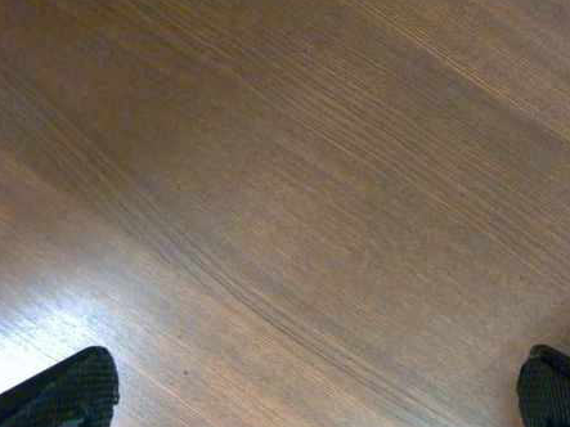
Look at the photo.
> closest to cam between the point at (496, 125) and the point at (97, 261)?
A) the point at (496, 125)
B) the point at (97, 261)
A) the point at (496, 125)
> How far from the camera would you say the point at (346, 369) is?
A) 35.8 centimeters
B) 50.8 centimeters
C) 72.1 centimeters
A) 35.8 centimeters
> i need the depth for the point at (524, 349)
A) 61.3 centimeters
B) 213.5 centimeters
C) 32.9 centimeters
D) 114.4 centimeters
C) 32.9 centimeters
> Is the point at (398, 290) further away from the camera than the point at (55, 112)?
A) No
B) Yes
A) No
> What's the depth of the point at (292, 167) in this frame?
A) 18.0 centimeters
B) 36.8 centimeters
B) 36.8 centimeters
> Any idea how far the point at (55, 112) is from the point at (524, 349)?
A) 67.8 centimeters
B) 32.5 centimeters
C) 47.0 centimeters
C) 47.0 centimeters
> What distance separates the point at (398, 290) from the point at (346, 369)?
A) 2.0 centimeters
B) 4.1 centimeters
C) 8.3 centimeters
C) 8.3 centimeters
